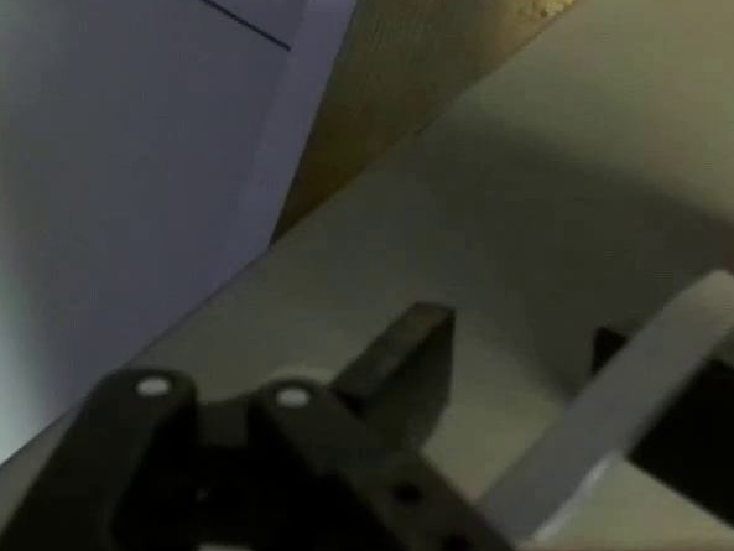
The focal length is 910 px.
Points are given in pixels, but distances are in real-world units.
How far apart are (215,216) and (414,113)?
10.9 cm

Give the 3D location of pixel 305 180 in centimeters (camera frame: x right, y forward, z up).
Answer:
(-2.7, 38.9, 4.1)

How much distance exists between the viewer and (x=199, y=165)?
1.489 feet

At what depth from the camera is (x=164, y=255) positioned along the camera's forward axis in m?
0.475

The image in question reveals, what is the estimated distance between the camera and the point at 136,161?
19.33 inches

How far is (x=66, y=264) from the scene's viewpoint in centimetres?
54.2

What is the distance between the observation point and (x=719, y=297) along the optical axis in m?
0.154

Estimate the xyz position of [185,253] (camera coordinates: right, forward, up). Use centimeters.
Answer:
(-9.3, 46.2, 1.2)

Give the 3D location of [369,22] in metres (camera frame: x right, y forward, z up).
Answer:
(0.001, 0.377, 0.105)

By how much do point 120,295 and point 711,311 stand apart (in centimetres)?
40.2

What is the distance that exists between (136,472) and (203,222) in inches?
14.04

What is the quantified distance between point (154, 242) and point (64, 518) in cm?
39.6

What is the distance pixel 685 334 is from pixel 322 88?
0.251 metres

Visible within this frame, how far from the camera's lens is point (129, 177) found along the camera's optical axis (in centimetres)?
49.7

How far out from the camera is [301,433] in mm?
112

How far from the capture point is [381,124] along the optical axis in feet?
1.338

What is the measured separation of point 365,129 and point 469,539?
326 millimetres

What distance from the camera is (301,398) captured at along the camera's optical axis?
12.3cm
